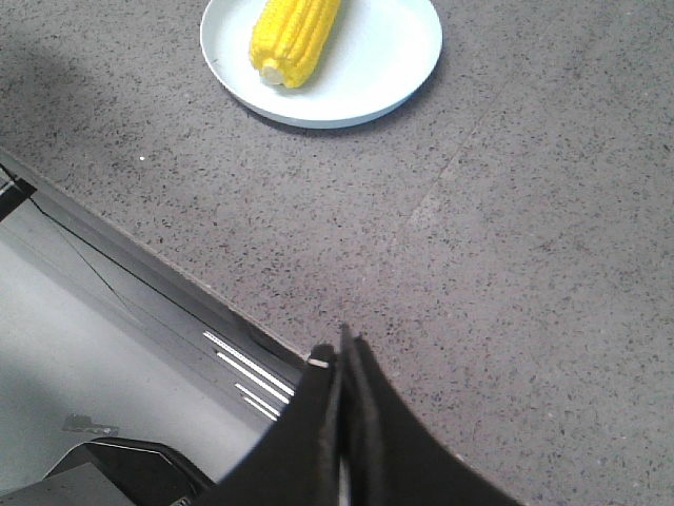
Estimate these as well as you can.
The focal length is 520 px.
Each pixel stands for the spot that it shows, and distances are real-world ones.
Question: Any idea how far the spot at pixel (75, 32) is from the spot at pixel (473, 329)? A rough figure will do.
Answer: 15 inches.

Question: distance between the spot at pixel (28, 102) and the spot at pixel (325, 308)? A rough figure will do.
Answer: 11 inches.

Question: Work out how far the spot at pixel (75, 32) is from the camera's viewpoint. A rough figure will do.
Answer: 16 inches.

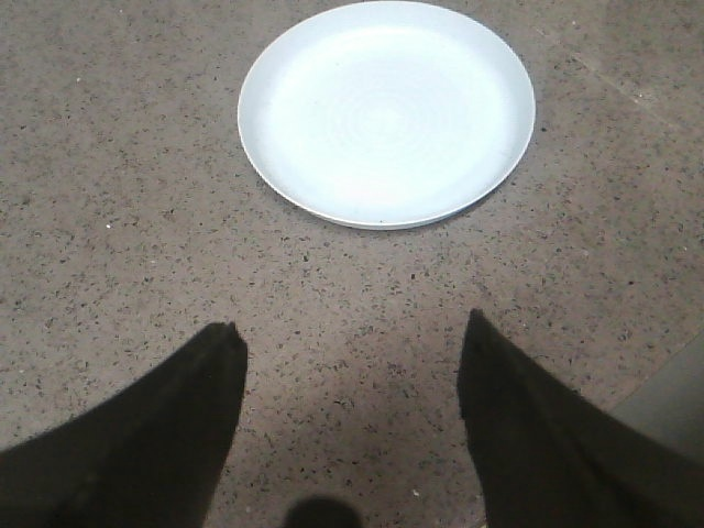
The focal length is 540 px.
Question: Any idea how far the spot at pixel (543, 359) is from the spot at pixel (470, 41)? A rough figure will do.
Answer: 9 inches.

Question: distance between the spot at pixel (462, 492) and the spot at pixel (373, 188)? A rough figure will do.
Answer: 7 inches.

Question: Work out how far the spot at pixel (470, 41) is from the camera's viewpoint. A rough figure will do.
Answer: 14 inches.

